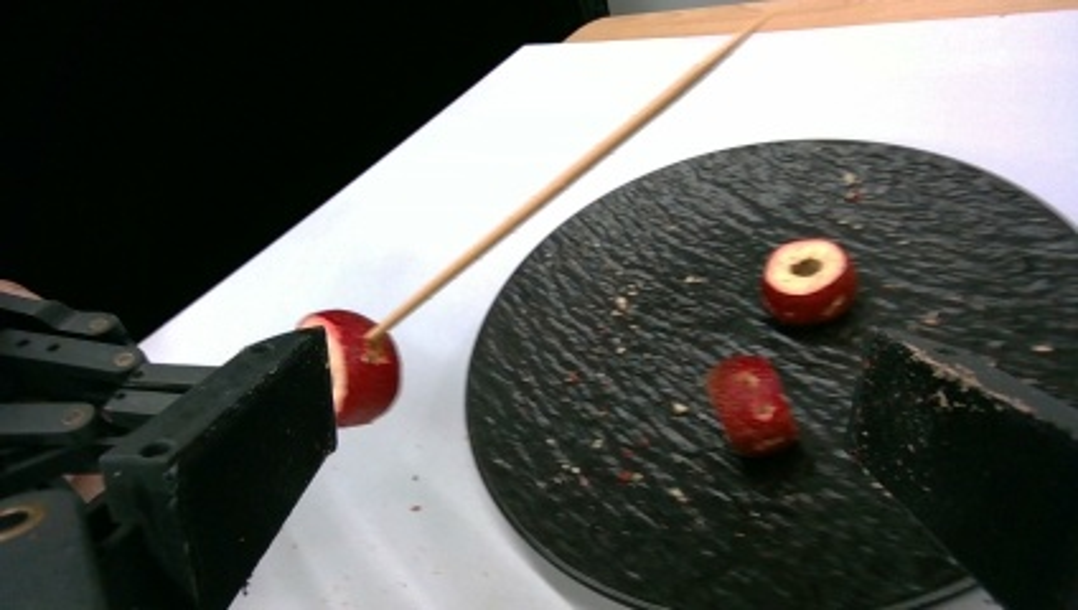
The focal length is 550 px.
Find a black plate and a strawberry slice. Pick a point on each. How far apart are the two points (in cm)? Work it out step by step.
Black plate: pixel (682, 527), depth ≈ 16.1 cm
Strawberry slice: pixel (746, 395), depth ≈ 15.7 cm
Difference across the image ≈ 4.3 cm
Depth difference = 16.1 - 15.7 = 0.4 cm
Total distance = √(difference across the image² + depth difference²) = √(4.3² + 0.4²) = 4.3 cm
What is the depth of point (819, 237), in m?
0.22
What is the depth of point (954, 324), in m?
0.17
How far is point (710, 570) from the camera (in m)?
0.15
